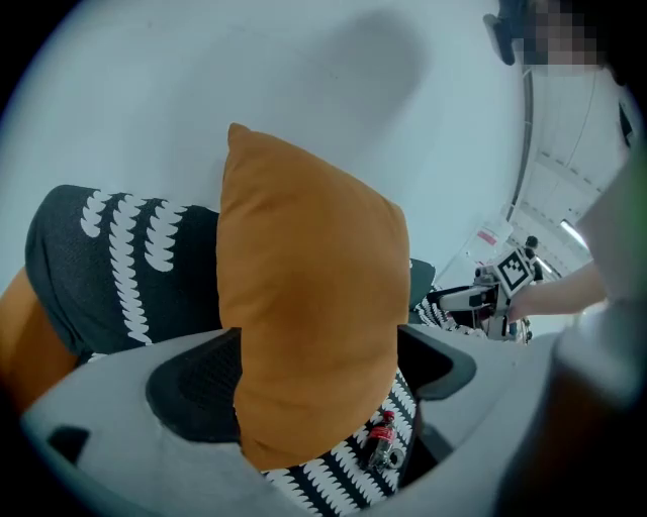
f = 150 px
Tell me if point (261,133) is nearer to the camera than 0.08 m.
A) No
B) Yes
A)
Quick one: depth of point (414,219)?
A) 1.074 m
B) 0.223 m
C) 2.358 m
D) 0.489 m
D)
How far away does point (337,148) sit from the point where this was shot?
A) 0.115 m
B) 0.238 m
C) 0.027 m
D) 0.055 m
B)
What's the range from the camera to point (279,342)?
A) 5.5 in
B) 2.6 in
A)
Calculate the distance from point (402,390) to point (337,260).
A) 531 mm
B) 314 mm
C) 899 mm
A)
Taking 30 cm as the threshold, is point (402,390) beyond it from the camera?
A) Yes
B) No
A)
